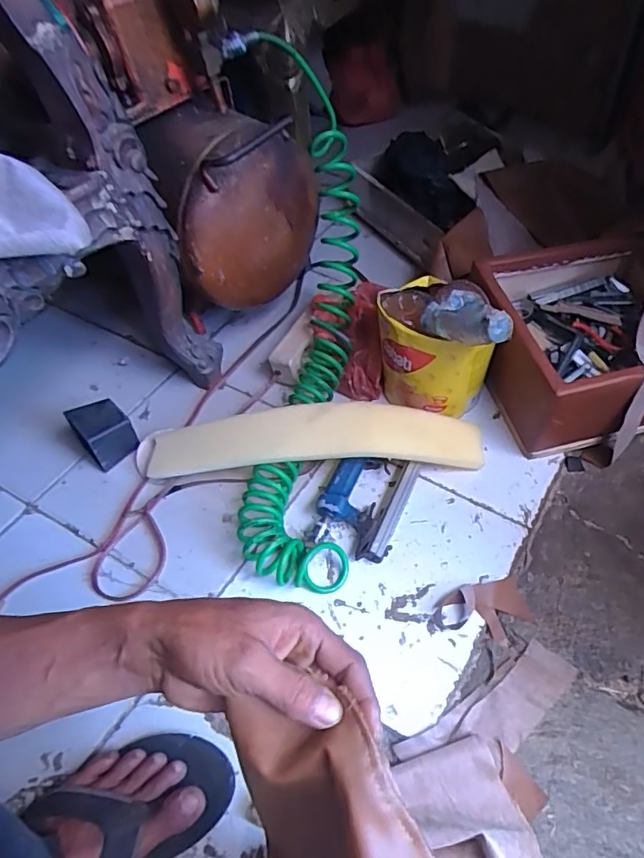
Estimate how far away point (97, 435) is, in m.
0.726
